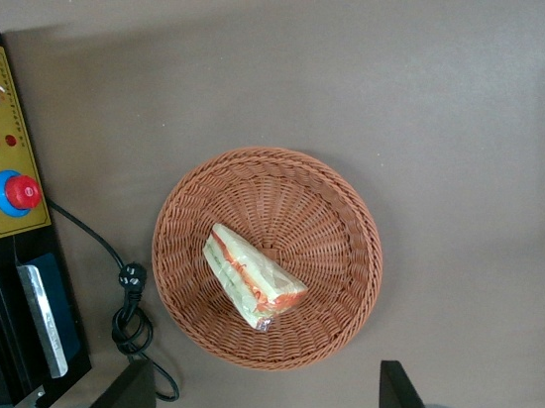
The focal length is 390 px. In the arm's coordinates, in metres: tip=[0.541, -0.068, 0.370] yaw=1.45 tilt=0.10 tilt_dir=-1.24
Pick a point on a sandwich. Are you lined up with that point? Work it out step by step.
Sandwich: at (252, 278)
Spot straight below the gripper: (311, 226)
Gap right in the picture: about -0.064 m
Gap up in the picture: about -0.046 m
Picture right, in the arm's axes = (cos(yaw), sin(yaw)) = (cos(1.45), sin(1.45)) = (0.121, 0.993)
Picture up, in the arm's axes = (-sin(yaw), cos(yaw)) = (-0.993, 0.121)
Move = gap right * picture right + gap up * picture up = -0.064 * (0.121, 0.993) + (-0.046) * (-0.993, 0.121) = (0.038, -0.069) m
New position = tip + move = (0.541, -0.068) + (0.038, -0.069) = (0.579, -0.137) m
Length of the move = sqrt(0.038^2 + (-0.069)^2) = 0.079 m
Lined up (within 0.02 m)? 0.079 >= 0.02, so no
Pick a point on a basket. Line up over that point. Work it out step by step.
Basket: at (330, 213)
Spot straight below the gripper: (311, 226)
Gap right in the picture: about 0.025 m
Gap up in the picture: about 0.017 m
Picture right, in the arm's axes = (cos(yaw), sin(yaw)) = (cos(1.45), sin(1.45)) = (0.121, 0.993)
Picture up, in the arm's axes = (-sin(yaw), cos(yaw)) = (-0.993, 0.121)
Move = gap right * picture right + gap up * picture up = 0.025 * (0.121, 0.993) + 0.017 * (-0.993, 0.121) = (-0.014, 0.027) m
New position = tip + move = (0.541, -0.068) + (-0.014, 0.027) = (0.527, -0.041) m
Length of the move = sqrt((-0.014)^2 + 0.027^2) = 0.030 m
Lined up before moving (within 0.02 m)? 0.030 >= 0.02, so no
